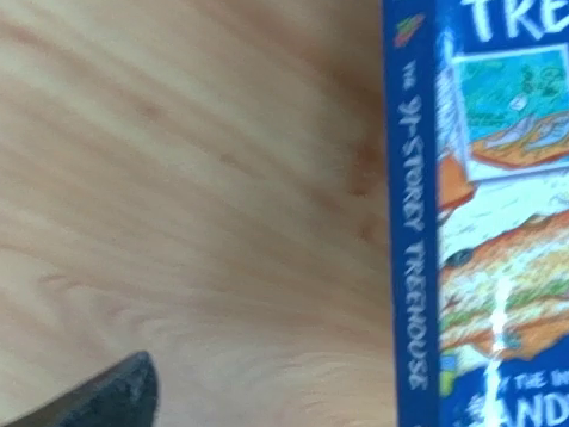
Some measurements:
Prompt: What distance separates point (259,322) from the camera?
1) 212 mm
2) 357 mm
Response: 2

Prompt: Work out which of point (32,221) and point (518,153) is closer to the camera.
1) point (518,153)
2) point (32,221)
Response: 1

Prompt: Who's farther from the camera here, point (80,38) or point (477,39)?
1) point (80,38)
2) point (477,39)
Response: 1

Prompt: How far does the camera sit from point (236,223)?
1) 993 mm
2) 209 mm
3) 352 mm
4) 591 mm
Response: 3

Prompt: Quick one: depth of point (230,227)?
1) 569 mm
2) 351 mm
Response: 2

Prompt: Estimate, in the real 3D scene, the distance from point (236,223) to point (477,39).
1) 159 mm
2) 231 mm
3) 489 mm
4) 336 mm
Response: 1

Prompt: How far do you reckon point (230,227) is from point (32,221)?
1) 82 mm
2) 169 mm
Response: 1

